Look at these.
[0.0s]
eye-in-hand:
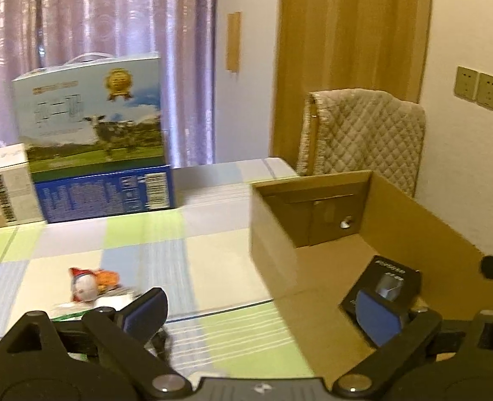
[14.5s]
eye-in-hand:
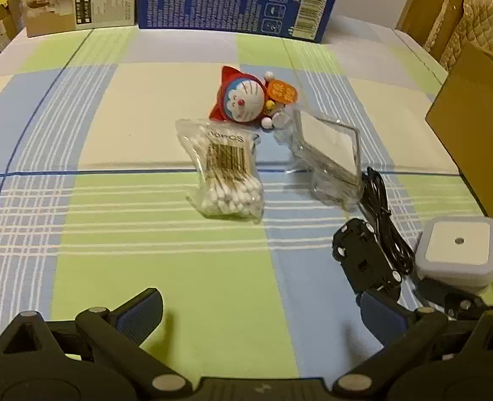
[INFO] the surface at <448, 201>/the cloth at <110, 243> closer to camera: the cloth at <110, 243>
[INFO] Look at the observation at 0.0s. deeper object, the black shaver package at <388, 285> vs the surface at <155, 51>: the surface at <155, 51>
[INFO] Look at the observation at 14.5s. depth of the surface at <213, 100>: 31.2 centimetres
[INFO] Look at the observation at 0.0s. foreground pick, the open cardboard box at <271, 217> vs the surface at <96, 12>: the open cardboard box at <271, 217>
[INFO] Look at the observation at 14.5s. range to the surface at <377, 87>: 39.5 centimetres
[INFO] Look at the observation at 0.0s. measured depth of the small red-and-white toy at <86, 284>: 38.5 centimetres
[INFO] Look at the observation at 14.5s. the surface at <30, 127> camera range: 25.5 centimetres
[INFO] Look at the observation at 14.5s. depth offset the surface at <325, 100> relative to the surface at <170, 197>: 11.4 centimetres
